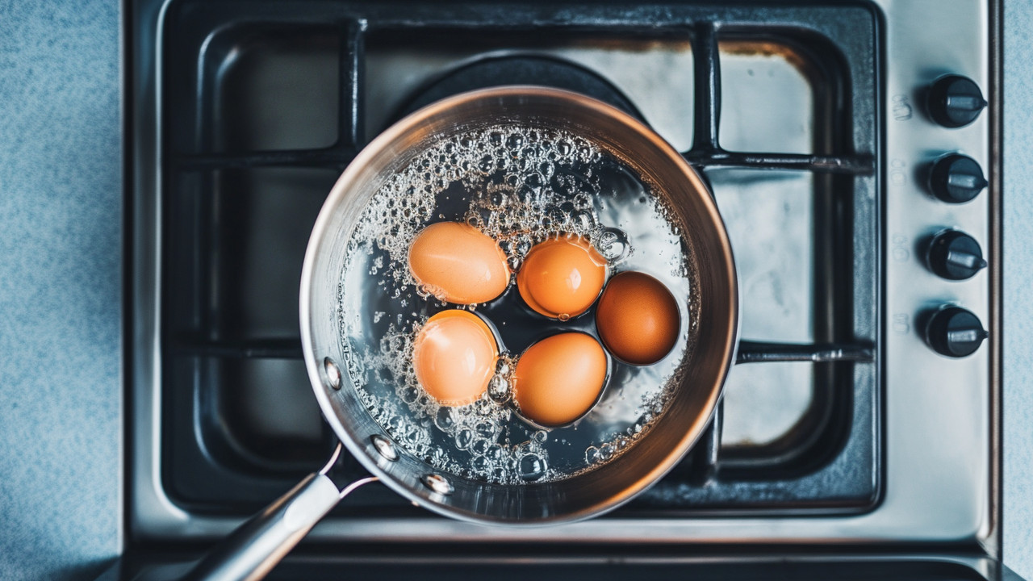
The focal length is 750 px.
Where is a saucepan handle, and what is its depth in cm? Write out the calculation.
Position in the image: (272, 532)
Endpoints: (183, 579), (375, 478)
Apparent size = √((375 − 183)² + (579 − 478)²) = 217 px
Real size ≈ 10.1 cm
Distance from the camera = focal length × real size ÷ apparent size = 750 × 10.1 ÷ 217 = 34.9 cm
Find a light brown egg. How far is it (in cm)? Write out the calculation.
Position in the image: (458, 264)
Endpoints: (412, 244), (508, 283)
Apparent size = √((508 − 412)² + (283 − 244)²) = 104 px
Real size ≈ 6.0 cm
Distance from the camera = focal length × real size ÷ apparent size = 750 × 6.0 ÷ 104 = 43.3 cm
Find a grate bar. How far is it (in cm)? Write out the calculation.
Position in the image: (785, 161)
Endpoints: (682, 155), (874, 165)
Apparent size = √((874 − 682)² + (165 − 155)²) = 192 px
Real size ≈ 11.0 cm
Distance from the camera = focal length × real size ÷ apparent size = 750 × 11.0 ÷ 192 = 43.0 cm
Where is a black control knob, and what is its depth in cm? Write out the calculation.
Position in the image: (955, 332)
Endpoints: (926, 328), (987, 336)
Apparent size = √((987 − 926)² + (336 − 328)²) = 62 px
Real size ≈ 3.5 cm
Distance from the camera = focal length × real size ÷ apparent size = 750 × 3.5 ÷ 62 = 42.3 cm
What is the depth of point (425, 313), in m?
0.460
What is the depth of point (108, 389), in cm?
46.4
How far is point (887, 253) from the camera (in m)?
0.454
